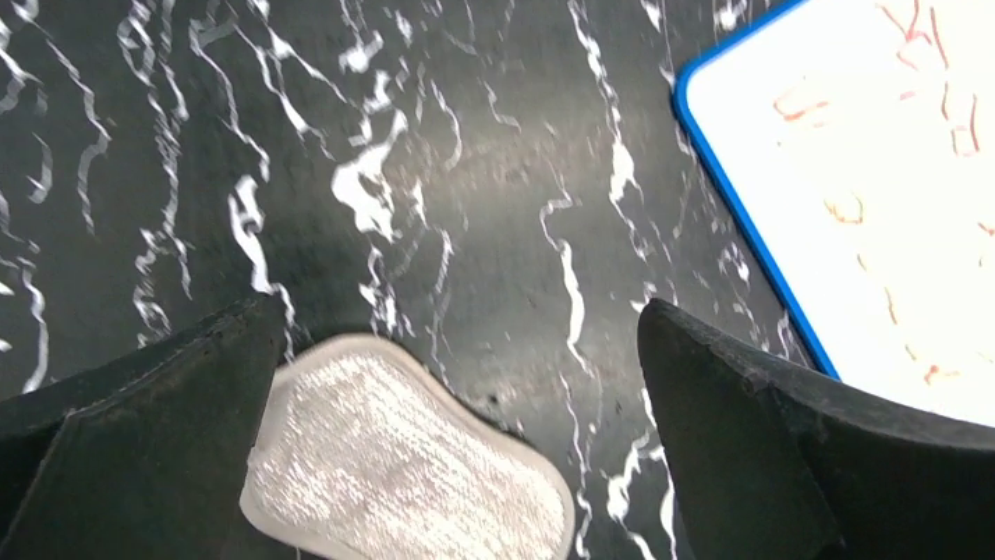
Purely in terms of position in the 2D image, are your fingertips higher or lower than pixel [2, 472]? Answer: higher
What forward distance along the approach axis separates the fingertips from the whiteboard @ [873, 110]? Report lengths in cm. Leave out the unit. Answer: 17.3
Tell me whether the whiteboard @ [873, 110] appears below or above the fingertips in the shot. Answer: above
